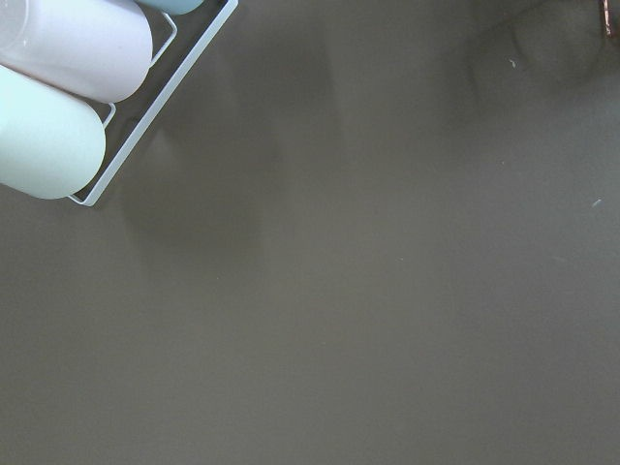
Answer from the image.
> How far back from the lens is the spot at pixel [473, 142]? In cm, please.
~37.4 centimeters
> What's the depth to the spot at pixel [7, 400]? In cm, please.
~37.7 centimeters
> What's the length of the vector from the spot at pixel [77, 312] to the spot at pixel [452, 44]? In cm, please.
~39.0 centimeters
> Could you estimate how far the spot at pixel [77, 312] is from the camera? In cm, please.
~38.0 centimeters
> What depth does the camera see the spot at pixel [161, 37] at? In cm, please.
~38.6 centimeters
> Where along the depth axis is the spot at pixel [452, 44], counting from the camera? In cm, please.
~38.1 centimeters
